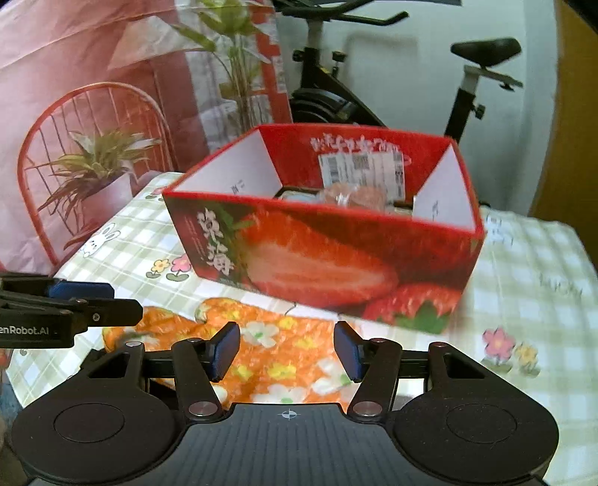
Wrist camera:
So how far away from us is point (319,156) in this picture?
41.4 cm
So how far away from us is point (141,146) in this picture?
59.6 cm
So how far away from us is point (371,418) in this picture?
5.2 cm
So how far away from us is point (398,121) in this picture?
107.8 cm
So how far away from us is point (256,366) in this picture?
21.8 cm
So how far away from us is point (62,342) in this picture?
10.6 cm
Is the separation between point (291,335) and the camera under 50 cm? Yes or no?
yes
